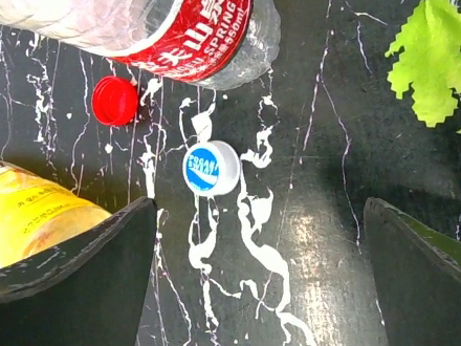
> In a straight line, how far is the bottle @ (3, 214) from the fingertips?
0.171 m.
